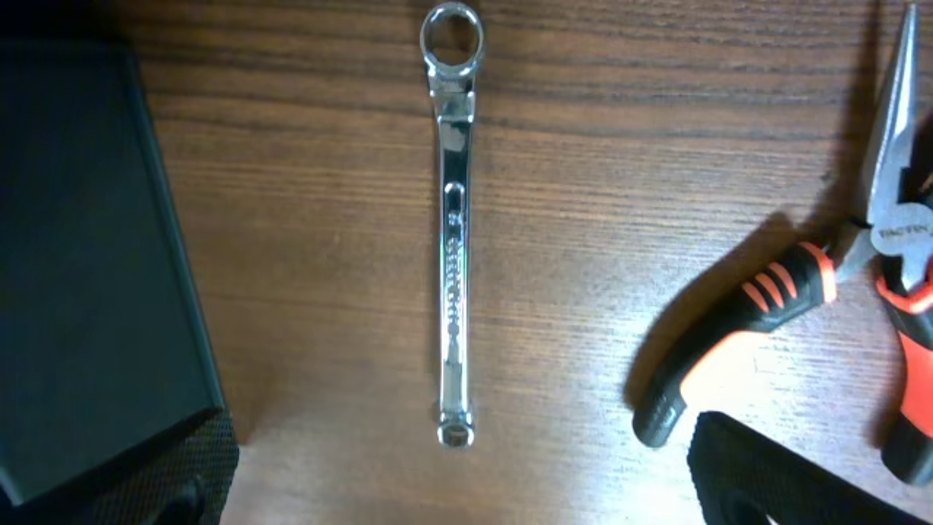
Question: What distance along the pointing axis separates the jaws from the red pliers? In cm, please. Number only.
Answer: 5.7

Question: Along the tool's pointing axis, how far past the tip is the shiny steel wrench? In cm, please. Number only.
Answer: 7.1

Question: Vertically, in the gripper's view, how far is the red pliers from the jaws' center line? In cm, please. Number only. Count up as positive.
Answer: 2.3

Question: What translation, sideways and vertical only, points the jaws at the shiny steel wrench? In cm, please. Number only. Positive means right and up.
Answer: (-0.3, 6.2)

